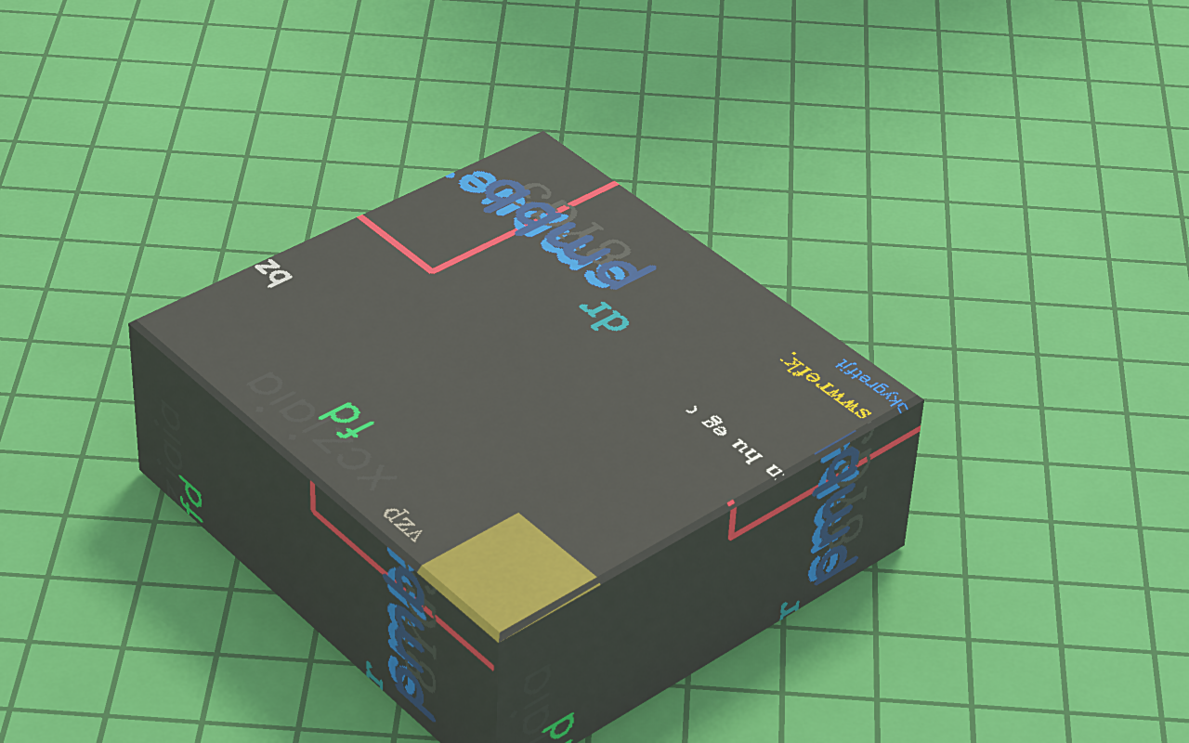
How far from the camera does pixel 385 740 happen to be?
42.4cm

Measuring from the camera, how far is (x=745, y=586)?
43.3 centimetres

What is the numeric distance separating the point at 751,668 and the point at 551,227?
0.076 metres

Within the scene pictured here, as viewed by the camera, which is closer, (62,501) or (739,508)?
(739,508)

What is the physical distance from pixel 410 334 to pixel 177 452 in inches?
1.52

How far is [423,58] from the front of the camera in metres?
0.553

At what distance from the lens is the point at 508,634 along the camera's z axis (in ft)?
1.310

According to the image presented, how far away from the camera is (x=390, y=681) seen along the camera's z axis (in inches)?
16.81

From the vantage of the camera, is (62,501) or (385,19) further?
(385,19)

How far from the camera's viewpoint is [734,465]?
426 millimetres

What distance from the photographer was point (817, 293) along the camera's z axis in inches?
19.87

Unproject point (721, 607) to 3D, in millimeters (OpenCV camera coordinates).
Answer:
(18, 33, 431)

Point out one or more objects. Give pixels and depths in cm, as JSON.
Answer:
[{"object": "box", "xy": [523, 445], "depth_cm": 42.7}]

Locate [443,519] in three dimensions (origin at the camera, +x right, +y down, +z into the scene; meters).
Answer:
(-0.020, 0.020, 0.415)

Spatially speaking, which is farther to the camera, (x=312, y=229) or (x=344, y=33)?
(x=344, y=33)

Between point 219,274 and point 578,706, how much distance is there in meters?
0.119

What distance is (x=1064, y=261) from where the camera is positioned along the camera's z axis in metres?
0.514

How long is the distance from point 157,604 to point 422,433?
0.158ft
